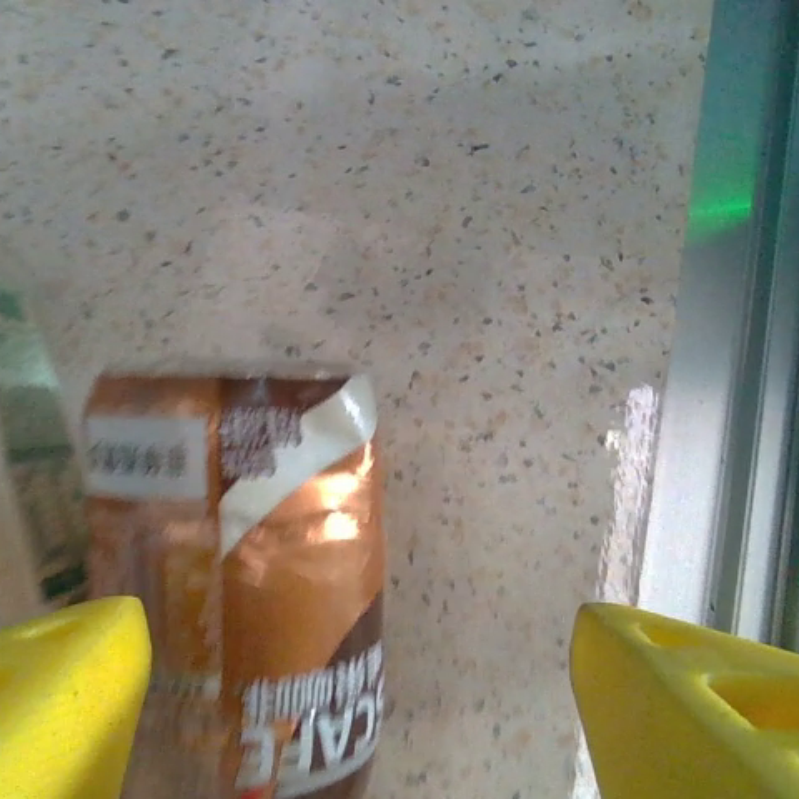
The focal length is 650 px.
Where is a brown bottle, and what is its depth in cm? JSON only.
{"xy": [290, 566], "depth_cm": 11.2}
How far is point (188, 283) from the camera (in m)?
0.178
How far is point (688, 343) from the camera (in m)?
0.172
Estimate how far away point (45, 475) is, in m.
0.138
